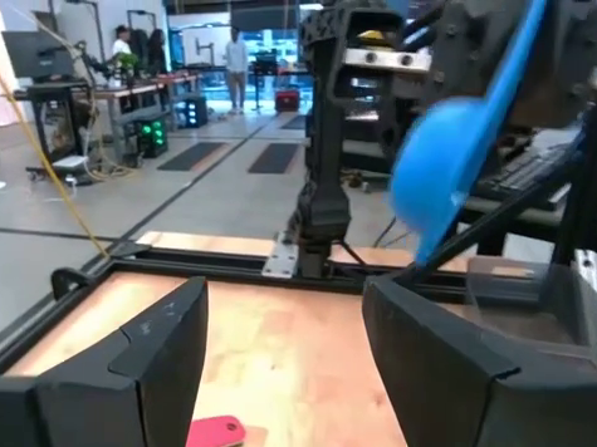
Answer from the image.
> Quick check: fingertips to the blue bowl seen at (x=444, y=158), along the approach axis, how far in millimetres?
The remaining forward travel before the fingers are even with the blue bowl seen at (x=444, y=158) is 46 mm.
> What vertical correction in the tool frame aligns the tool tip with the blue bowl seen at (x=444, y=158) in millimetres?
Looking through the wrist camera, the vertical separation between the gripper's forward line and the blue bowl seen at (x=444, y=158) is 30 mm up.
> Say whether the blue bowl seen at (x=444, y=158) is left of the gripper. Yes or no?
no
